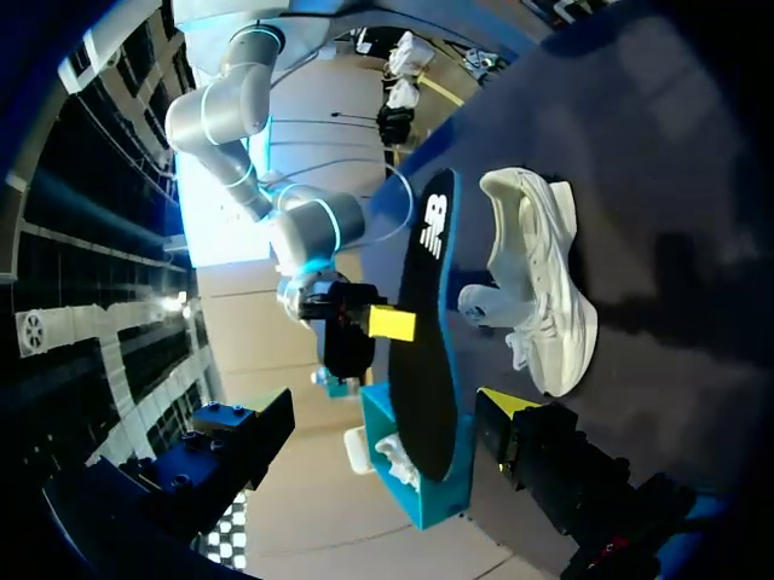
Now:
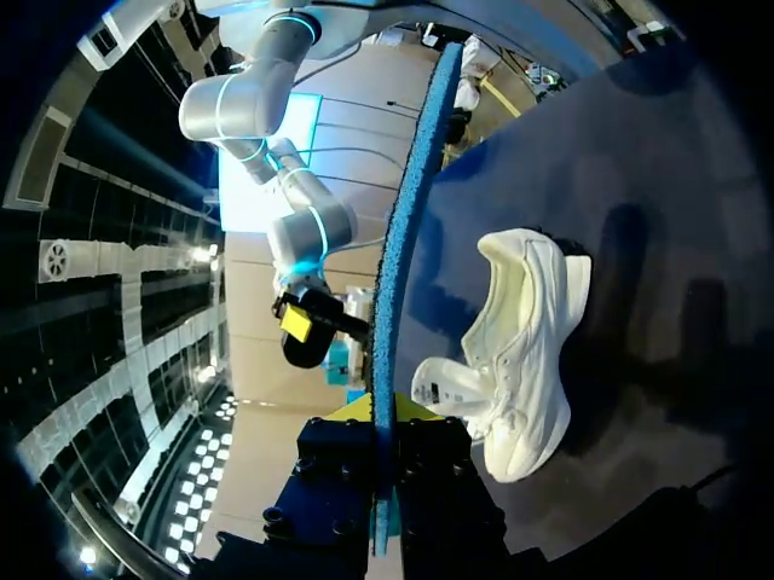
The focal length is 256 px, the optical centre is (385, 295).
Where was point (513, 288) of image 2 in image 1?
[513, 219]
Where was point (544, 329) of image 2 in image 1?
[553, 235]
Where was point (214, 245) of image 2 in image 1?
[183, 293]
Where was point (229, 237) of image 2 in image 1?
[201, 275]
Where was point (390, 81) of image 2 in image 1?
[330, 93]
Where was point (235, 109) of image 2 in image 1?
[220, 110]
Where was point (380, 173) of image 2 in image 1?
[336, 183]
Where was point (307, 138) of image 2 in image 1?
[264, 160]
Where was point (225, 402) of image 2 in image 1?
hidden
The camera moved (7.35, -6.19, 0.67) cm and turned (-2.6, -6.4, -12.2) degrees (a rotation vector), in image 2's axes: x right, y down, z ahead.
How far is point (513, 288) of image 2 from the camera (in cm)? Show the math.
Match in image 1: (513, 219)
Lens distortion: too large to triangulate
Depth ≈ 26.0 cm
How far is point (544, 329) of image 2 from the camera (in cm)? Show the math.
Match in image 1: (553, 235)
Lens distortion: too large to triangulate
Depth ≈ 19.6 cm
